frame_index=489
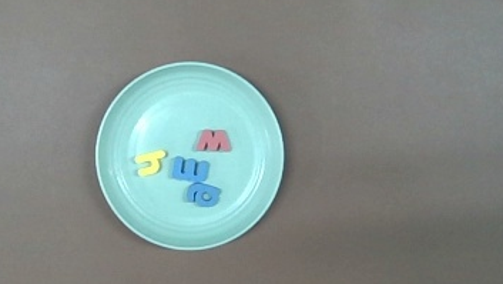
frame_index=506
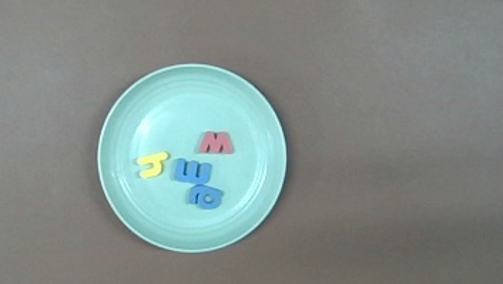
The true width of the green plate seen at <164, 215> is 20.1 centimeters.
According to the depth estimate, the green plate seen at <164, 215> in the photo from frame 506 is 61.0 centimeters from the camera.
